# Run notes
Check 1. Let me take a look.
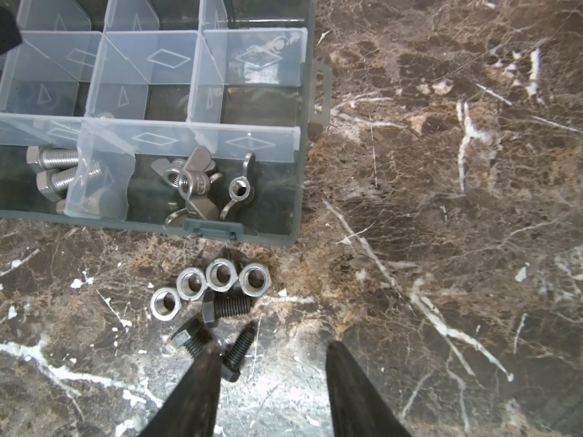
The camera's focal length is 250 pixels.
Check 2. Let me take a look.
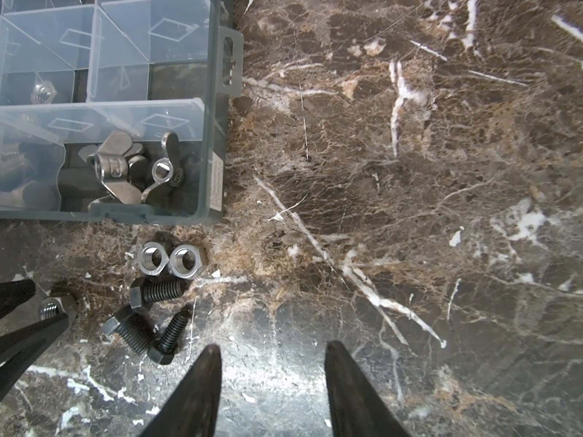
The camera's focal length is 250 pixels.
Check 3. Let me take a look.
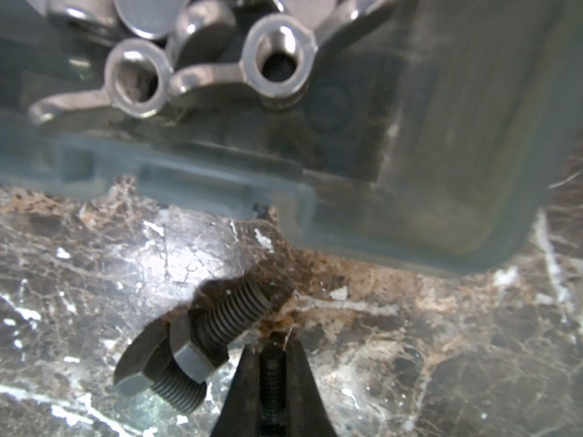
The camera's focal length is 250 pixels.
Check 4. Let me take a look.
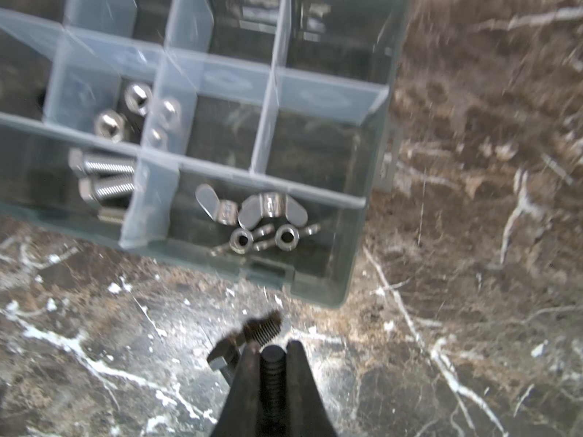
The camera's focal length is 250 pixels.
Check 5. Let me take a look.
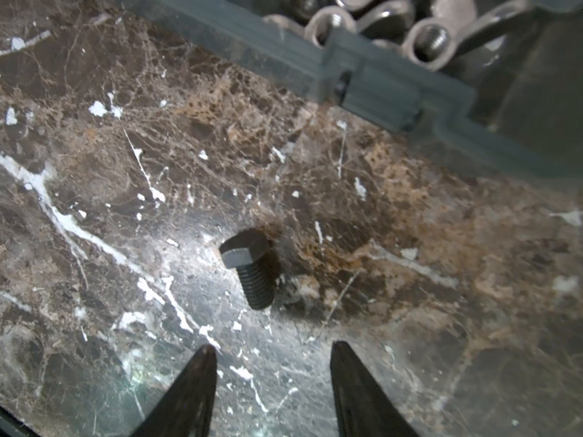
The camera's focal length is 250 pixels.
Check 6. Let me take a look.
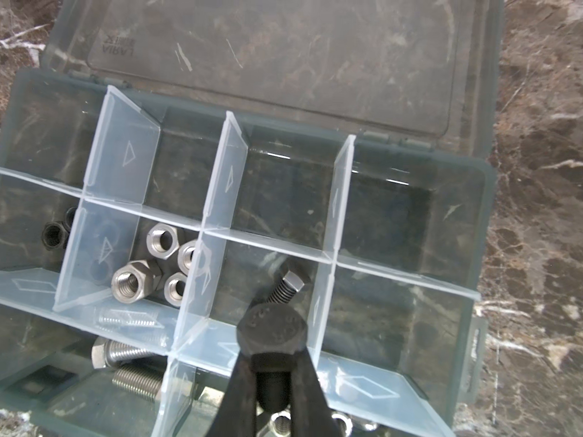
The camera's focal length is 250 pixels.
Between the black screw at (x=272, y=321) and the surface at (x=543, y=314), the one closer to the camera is the black screw at (x=272, y=321).
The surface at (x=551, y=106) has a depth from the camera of seven inches.
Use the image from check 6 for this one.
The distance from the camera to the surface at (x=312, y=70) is eight inches.
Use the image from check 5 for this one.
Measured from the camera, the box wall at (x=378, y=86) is three inches away.
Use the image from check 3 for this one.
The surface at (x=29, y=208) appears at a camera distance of three inches.
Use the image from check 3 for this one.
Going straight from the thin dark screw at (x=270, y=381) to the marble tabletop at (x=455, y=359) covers three inches.
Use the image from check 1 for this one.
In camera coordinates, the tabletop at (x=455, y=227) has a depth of eight inches.
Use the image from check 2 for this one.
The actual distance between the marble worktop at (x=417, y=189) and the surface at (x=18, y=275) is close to thirteen inches.
